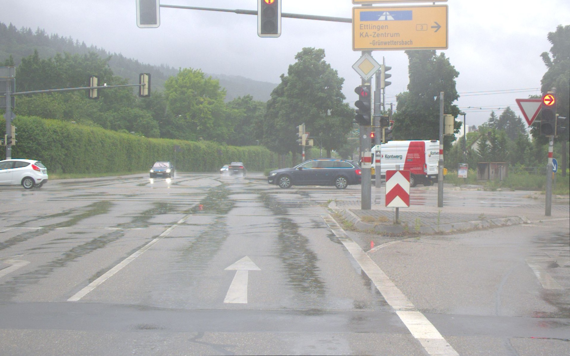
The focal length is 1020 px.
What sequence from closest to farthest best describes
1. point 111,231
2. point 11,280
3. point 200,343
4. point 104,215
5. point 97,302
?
point 200,343, point 97,302, point 11,280, point 111,231, point 104,215

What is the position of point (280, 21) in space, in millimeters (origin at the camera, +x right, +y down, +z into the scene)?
(-82, -4169, 27888)

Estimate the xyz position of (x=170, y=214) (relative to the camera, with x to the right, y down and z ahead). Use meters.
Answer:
(-2.74, 0.99, 24.89)

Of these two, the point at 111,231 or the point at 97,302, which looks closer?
the point at 97,302

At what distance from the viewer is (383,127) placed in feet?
68.0

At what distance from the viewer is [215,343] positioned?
8.28 meters

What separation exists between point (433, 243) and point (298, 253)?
350 centimetres

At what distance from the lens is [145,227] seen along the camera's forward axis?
2062 centimetres

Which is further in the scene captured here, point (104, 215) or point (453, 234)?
point (104, 215)

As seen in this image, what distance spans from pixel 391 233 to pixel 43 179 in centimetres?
3219

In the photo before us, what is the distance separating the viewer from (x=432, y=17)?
27510 millimetres

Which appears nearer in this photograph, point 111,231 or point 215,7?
point 111,231

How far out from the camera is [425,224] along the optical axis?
66.9 feet

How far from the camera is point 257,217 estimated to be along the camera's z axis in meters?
24.2

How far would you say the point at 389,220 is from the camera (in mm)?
21206

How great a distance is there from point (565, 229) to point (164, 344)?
1645 cm

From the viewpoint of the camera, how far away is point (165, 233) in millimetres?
18830

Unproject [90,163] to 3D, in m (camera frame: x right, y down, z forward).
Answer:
(-14.88, -0.80, 78.36)

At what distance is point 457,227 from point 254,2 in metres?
9.95

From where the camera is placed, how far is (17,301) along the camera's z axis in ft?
33.6

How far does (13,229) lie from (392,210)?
7548 millimetres

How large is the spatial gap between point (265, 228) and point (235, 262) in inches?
260

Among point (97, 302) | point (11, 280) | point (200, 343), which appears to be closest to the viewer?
point (200, 343)
